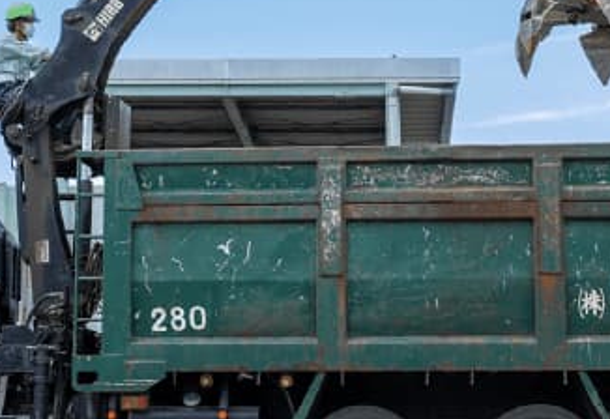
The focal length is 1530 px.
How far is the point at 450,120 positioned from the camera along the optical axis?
23085 mm

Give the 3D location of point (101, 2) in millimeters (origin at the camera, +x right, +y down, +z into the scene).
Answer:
(-1727, -1758, 12967)

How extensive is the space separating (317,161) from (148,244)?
1.43 meters

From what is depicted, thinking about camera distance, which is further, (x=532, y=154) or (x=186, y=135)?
(x=186, y=135)

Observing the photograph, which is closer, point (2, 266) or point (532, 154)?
point (532, 154)

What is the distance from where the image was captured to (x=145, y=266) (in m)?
11.6

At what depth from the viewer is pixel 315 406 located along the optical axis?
11710mm

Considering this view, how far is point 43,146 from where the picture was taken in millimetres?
12829

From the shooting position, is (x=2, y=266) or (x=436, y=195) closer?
(x=436, y=195)

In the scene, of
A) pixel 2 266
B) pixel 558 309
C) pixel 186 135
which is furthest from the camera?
pixel 186 135

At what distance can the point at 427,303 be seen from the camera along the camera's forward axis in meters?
11.4

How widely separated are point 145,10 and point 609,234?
4370mm

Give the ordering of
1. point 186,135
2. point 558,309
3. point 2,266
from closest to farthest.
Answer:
point 558,309 < point 2,266 < point 186,135

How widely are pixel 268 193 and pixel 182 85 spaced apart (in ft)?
31.1

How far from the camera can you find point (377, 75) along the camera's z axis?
811 inches

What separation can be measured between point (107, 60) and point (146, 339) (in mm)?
2631

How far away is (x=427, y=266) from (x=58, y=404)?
311cm

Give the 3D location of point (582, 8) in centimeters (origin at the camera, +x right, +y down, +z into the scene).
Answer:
(220, -160, 1217)

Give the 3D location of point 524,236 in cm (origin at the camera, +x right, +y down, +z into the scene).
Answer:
(164, 20, 1147)

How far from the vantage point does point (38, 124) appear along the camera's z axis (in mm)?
12815

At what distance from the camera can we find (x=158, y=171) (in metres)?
11.7

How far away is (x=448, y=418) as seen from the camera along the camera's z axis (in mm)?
11820

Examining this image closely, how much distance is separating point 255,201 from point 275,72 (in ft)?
30.6
